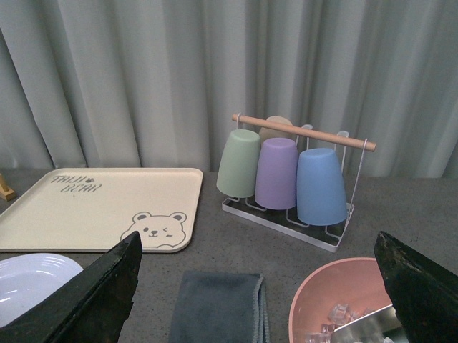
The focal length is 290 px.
What three-part shift, in the hand's frame, reaches the pink bowl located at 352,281? Reply in plain English.
To get to the pink bowl: 13.9 centimeters to the right, 21.2 centimeters down and 15.4 centimeters forward.
The plate located at 31,276 within 98 centimeters of the fingers' ends?
yes
Relative to the gripper, how far over to the left or right is the grey cloth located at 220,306? Tell me briefly.
Approximately 2.1 centimeters to the left.
